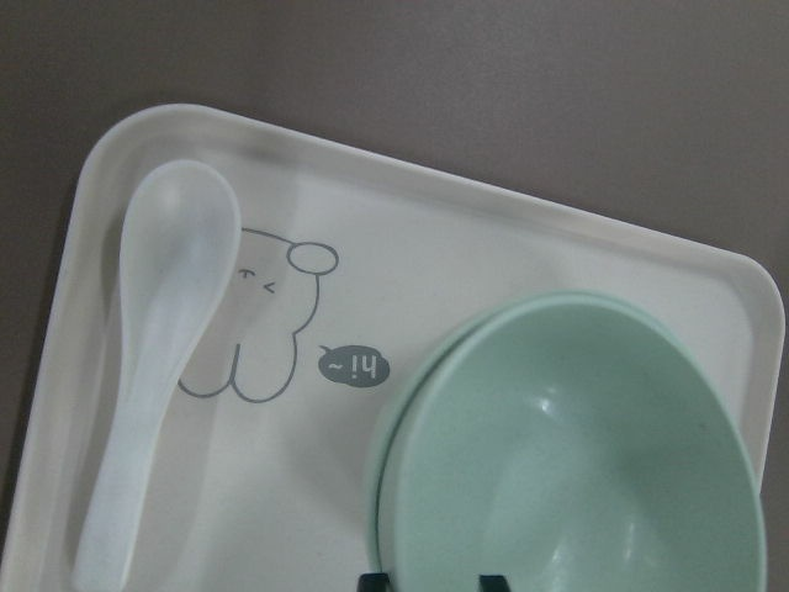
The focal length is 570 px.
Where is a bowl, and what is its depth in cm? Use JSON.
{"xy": [562, 453], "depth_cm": 22.2}
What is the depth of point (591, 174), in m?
0.254
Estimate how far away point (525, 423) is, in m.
0.221
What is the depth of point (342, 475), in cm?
22.1
